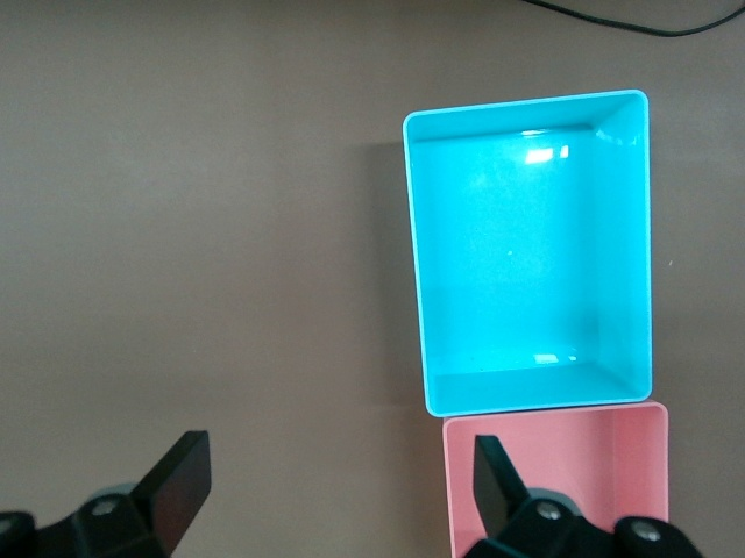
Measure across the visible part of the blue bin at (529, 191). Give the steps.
Real size ≈ 31.5 cm
Opposite edges: (524, 102), (548, 407)
Size in pixels = sqrt((548 - 524)^2 + (407 - 102)^2) = 306 px
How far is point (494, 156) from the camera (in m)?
0.537
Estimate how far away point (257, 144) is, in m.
0.546
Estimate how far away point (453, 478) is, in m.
0.595
